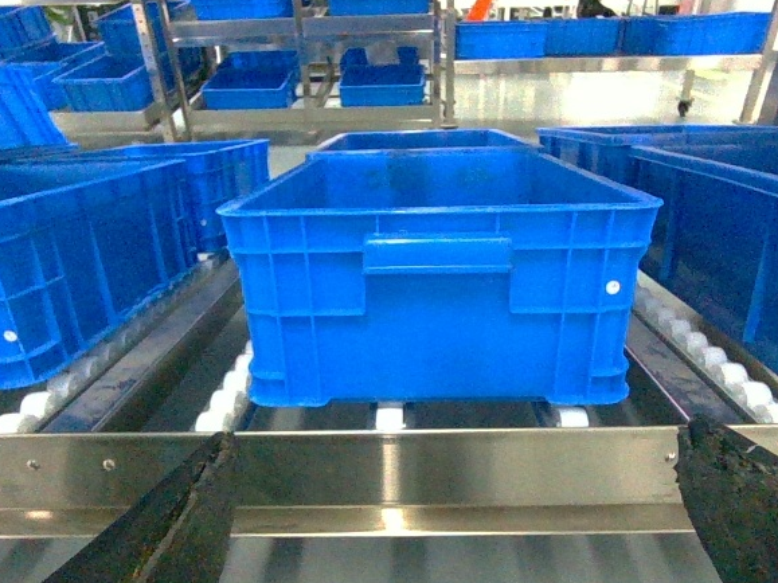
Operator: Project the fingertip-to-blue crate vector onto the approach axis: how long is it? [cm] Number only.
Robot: 27.7
